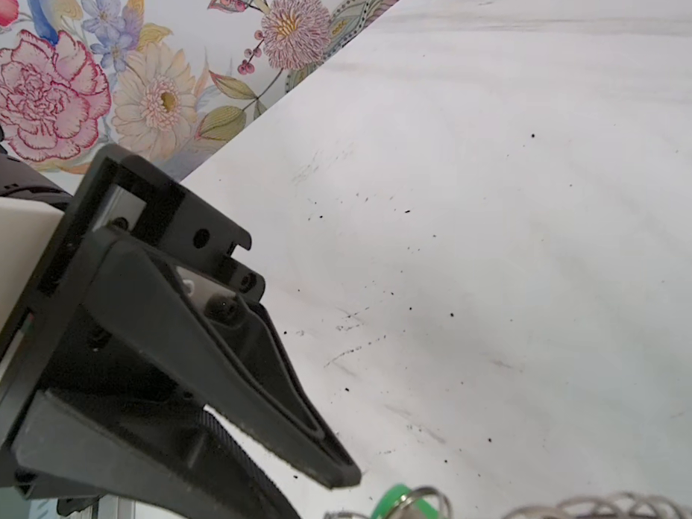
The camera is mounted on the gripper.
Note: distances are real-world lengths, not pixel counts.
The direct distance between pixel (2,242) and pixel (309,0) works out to five hundred seventy-nine millimetres.
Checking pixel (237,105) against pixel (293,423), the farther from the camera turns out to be pixel (237,105).
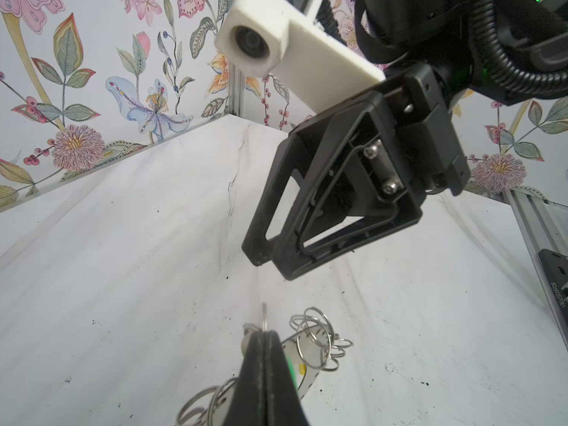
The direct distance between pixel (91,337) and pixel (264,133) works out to five hundred forty-three millimetres.
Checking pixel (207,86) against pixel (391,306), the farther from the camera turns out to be pixel (207,86).
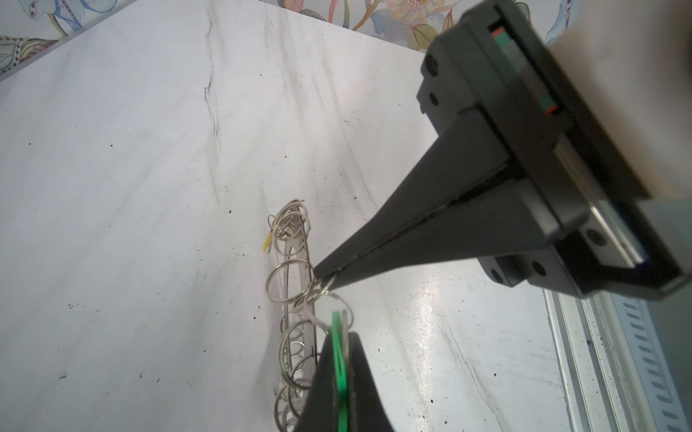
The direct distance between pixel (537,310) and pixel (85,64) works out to six hundred fifty-four millimetres.
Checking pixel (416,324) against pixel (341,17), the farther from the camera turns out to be pixel (341,17).
